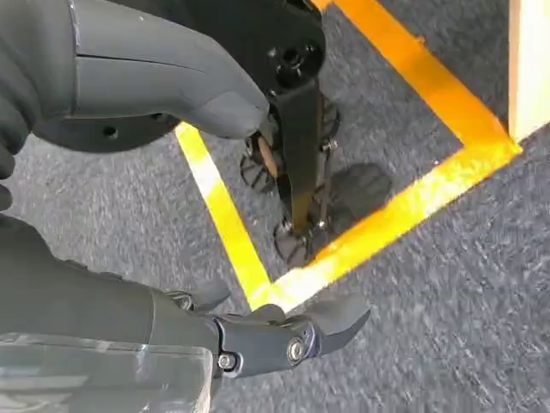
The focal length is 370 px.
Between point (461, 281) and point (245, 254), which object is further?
point (245, 254)

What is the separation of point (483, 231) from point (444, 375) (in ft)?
0.711

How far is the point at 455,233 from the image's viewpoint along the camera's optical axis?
57.3cm

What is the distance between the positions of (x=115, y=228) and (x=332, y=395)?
0.671 meters

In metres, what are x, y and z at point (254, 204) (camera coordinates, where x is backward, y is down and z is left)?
(-0.776, -0.004, 0.043)

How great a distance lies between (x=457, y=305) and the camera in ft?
1.785

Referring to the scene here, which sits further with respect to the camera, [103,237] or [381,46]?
[103,237]

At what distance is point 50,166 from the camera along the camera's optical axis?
1180 millimetres

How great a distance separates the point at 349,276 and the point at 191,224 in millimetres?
388

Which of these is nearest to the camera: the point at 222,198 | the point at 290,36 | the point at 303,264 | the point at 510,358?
the point at 290,36

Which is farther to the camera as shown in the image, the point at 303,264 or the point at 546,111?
the point at 303,264

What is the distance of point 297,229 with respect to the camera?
0.633m

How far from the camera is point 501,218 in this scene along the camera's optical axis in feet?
1.804

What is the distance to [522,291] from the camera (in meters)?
0.512

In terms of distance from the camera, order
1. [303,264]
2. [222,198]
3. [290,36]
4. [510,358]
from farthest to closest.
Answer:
[222,198] > [303,264] > [510,358] > [290,36]

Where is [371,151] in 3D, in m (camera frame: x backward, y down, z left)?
(-0.676, -0.100, -0.174)

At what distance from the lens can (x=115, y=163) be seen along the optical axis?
40.60 inches

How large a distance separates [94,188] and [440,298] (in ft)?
3.018

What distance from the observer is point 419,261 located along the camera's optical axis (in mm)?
585

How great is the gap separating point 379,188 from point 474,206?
14.8cm

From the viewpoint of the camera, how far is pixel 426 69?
0.671m

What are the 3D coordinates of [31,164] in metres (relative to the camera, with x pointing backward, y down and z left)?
(-1.241, -0.142, 0.830)

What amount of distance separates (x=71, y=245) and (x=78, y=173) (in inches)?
8.81
